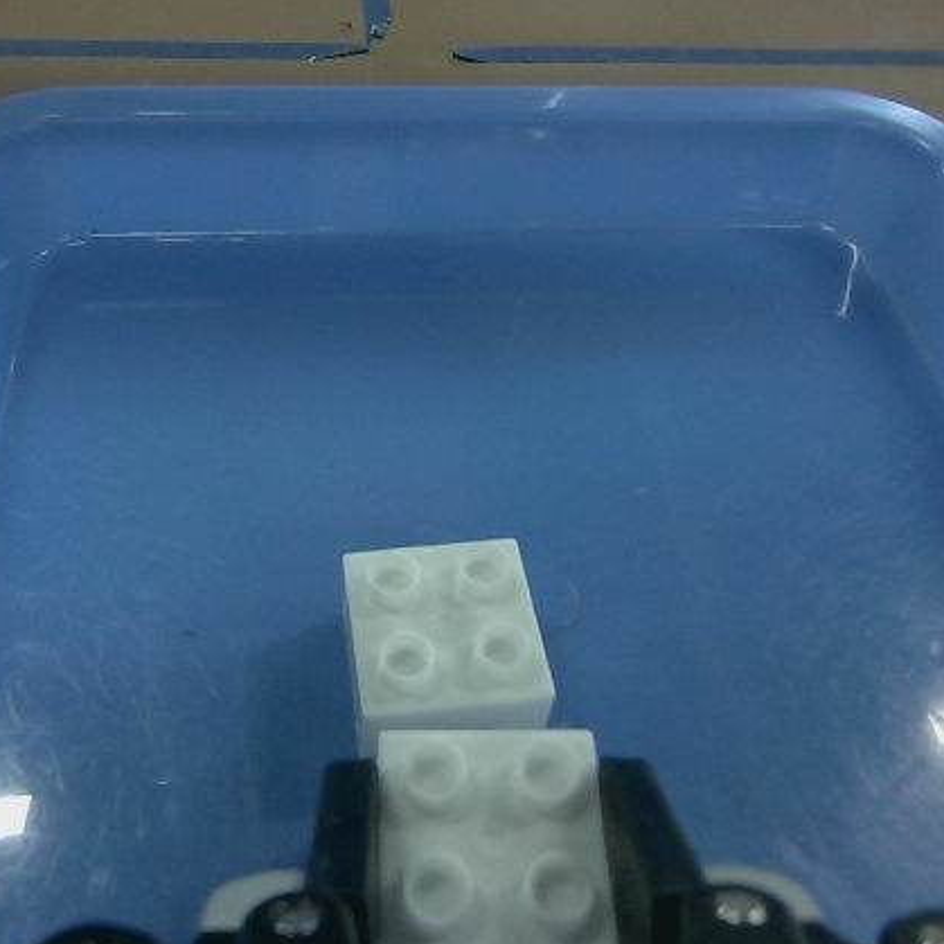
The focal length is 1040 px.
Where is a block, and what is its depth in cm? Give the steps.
Position in the image: (447, 652)
Edges: (351, 654), (540, 636)
Apparent size = √((540 - 351)² + (654 - 636)²) = 190 px
Physical size ≈ 3.2 cm
Depth = focal length · physical size / apparent size = 1040 · 3.2 / 190 = 17.5 cm
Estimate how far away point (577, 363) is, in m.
0.25
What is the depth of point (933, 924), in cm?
10.6
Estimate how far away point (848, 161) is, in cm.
27.9
